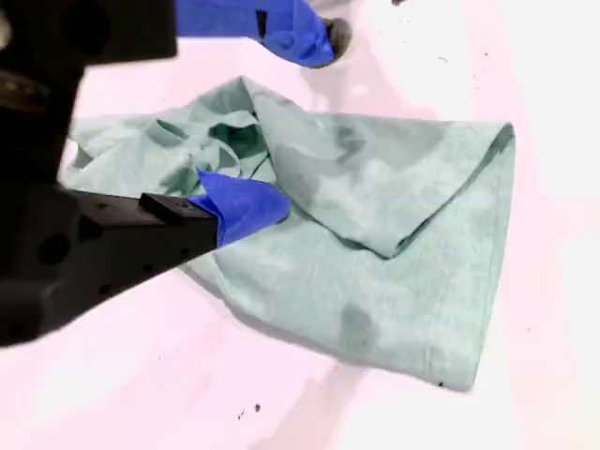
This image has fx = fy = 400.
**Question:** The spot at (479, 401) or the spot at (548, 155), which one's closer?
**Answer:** The spot at (479, 401).

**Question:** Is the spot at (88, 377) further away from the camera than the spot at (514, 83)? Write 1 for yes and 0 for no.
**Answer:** 0

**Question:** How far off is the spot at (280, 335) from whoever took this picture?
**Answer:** 0.172 meters.

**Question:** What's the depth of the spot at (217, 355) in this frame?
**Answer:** 0.173 meters.

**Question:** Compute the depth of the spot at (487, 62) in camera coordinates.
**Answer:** 0.249 meters.

